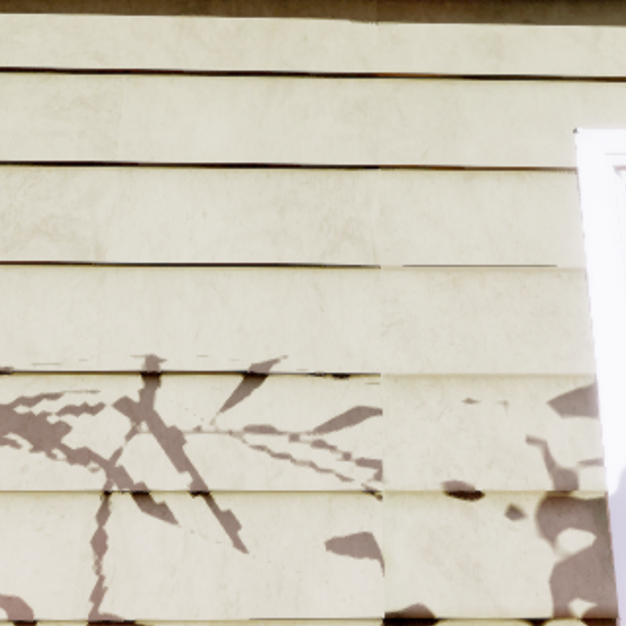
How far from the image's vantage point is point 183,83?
156 centimetres

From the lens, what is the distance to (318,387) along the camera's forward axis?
1.49 metres

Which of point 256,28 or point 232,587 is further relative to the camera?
point 256,28

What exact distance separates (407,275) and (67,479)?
0.88m

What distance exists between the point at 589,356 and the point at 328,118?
2.78ft

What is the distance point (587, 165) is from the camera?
1504mm

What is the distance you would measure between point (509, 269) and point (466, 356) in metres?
0.24

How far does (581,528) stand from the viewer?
1.46 meters

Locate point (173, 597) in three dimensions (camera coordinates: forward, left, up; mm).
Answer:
(1456, 287, -579)

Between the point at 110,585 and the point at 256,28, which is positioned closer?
the point at 110,585

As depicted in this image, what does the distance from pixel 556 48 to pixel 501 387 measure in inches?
34.9

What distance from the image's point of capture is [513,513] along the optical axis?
1.46m

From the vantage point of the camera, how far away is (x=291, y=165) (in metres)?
1.54

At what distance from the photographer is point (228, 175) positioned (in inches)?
60.5

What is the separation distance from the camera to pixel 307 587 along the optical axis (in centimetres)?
145

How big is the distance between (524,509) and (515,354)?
33 cm

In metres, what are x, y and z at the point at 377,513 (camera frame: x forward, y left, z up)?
(1.47, -0.15, -0.42)

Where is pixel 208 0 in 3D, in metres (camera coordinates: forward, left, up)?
(1.57, 0.28, 0.83)

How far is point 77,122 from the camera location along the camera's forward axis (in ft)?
5.08

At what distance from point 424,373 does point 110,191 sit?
0.88 metres

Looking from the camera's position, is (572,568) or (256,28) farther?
(256,28)
